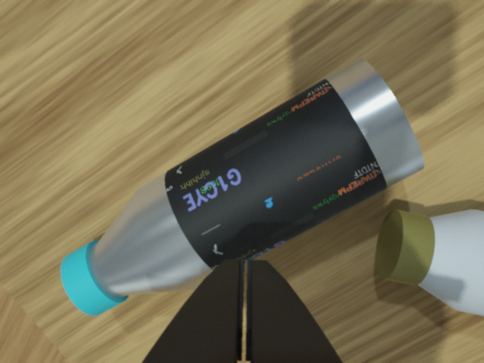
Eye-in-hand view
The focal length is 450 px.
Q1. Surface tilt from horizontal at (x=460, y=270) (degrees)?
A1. 23

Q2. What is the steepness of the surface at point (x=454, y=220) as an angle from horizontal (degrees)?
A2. 81

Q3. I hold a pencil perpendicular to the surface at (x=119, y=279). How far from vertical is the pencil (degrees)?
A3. 22

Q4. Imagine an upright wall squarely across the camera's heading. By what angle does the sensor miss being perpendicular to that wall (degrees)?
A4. 15

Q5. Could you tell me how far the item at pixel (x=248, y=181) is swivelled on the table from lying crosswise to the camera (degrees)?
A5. 31

